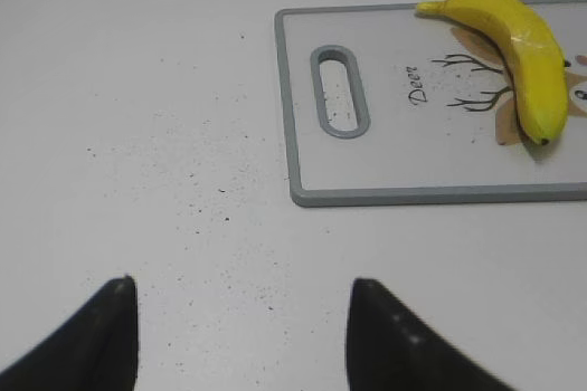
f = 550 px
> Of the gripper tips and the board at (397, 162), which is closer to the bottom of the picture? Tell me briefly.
The gripper tips are closer to the bottom edge than the board at (397, 162).
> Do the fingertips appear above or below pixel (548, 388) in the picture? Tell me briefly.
The fingertips appear above pixel (548, 388) in the picture.
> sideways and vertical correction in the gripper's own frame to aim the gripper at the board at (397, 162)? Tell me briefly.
Move 12.0 centimeters to the right and 6.6 centimeters down.
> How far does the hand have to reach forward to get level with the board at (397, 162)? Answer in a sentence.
Along where the gripper points, the separation between its tips and the board at (397, 162) is 29.3 centimeters.
